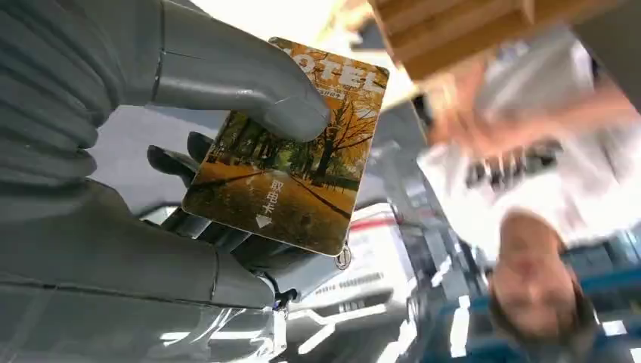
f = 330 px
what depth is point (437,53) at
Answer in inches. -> 11.1 in.
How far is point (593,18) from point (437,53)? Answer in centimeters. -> 15.2 cm.
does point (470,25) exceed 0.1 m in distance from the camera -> Yes.
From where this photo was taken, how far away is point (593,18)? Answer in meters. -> 0.294 m.
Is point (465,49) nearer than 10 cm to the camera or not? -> No.
